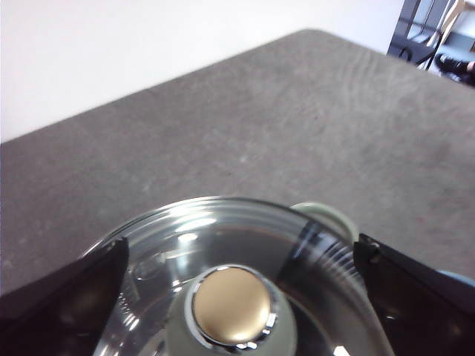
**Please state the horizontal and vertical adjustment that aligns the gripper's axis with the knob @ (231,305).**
left by 0.006 meters and down by 0.051 meters

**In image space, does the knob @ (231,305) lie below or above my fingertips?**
below

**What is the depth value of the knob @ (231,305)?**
0.174 meters

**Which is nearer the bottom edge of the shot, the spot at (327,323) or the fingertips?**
the spot at (327,323)

